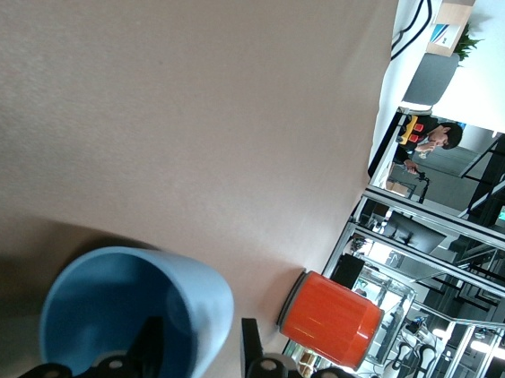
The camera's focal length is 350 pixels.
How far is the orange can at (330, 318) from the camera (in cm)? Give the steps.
Actual size ≈ 16.8 cm
Edges: (314, 350), (346, 288)
Apparent size = sqrt((346 - 314)^2 + (350 - 288)^2) = 70 px
Distance = focal length * actual size / apparent size = 350 * 16.8 / 70 = 84.0 cm
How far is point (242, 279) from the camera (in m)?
0.44
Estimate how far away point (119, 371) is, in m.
0.11
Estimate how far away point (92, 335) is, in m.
0.18
